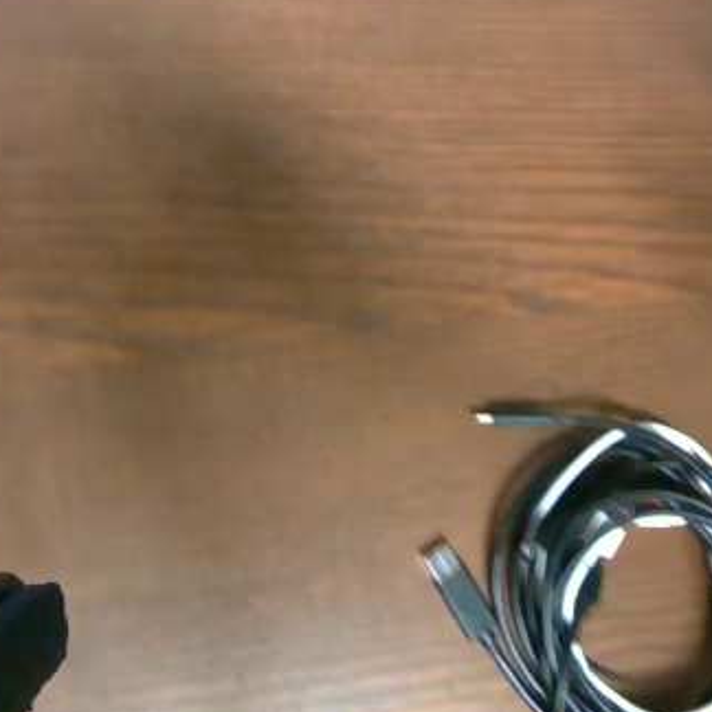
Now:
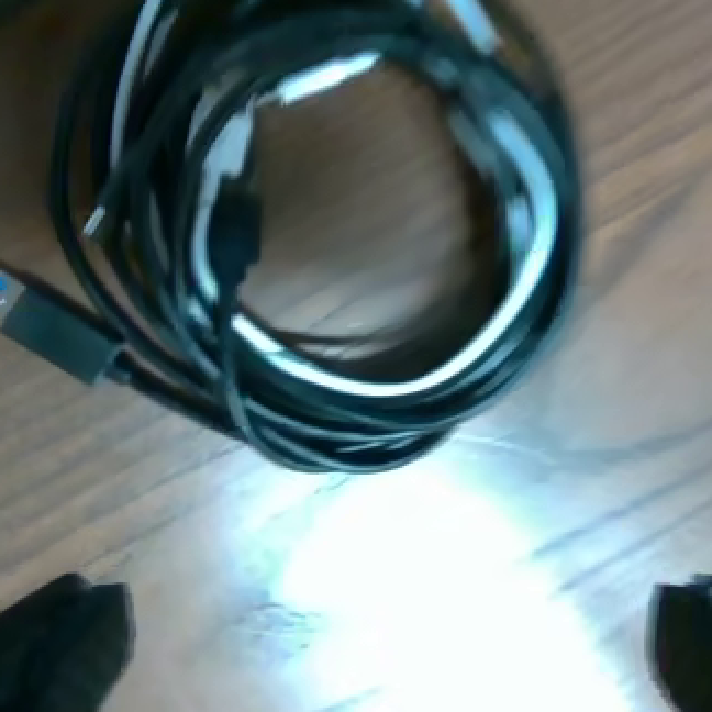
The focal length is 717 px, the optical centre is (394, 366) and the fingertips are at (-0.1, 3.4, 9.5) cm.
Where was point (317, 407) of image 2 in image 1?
out of view
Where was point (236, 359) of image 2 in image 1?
[570, 668]
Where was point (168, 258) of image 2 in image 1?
[545, 590]
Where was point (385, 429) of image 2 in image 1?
out of view
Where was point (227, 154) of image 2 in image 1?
[605, 546]
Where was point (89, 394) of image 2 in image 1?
[462, 644]
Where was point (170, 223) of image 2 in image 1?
[559, 572]
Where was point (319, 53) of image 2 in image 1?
[663, 510]
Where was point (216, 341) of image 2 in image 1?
[563, 648]
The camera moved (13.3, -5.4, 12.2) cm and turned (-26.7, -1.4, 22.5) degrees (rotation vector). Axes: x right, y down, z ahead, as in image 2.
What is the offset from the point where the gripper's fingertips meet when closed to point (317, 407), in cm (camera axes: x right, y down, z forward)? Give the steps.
In image 1: out of view, so can't triangulate
Depth by eye ≈ 19.0 cm
Right of the camera = (x - centre x) × depth / focal length = (317 - 394) × 19.0 / 717 = -2.0 cm
Down from the camera = (y - centre y) × depth / focal length = (407 - 366) × 19.0 / 717 = 1.1 cm
From the fingertips = (right, down, depth) - fingertips = (-2.0, 1.1, 19.0) - (-0.1, 3.4, 9.5) = (-1.9, -2.3, 9.5) cm
Between the fingers? no
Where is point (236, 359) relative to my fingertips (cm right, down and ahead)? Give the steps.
In image 1: (570, 668)
Lens distortion: small
With the camera's turn undone = (570, 668) rotated by (26.7, 1.4, -22.5) degrees = (612, 239)
Disparity in x = 612 - 236 = 376 px
Pixels from centre = 612 - 394 = 218 px
Depth = (focal length × move right - pixels from centre × move ahead) / disparity = (717 × 13.3 - 218 × 12.2) / 376 = (9536.1 - 2659.6) / 376 = 6876.5 / 376 = 18.3 cm
Right of the camera = (x - centre x) × depth / focal length = (236 - 394) × 18.3 / 717 = -4.0 cm
Down from the camera = (y - centre y) × depth / focal length = (359 - 366) × 18.3 / 717 = -0.2 cm
From the fingertips = (right, down, depth) - fingertips = (-4.0, -0.2, 18.3) - (-0.1, 3.4, 9.5) = (-3.9, -3.6, 8.8) cm
Between the fingers? no
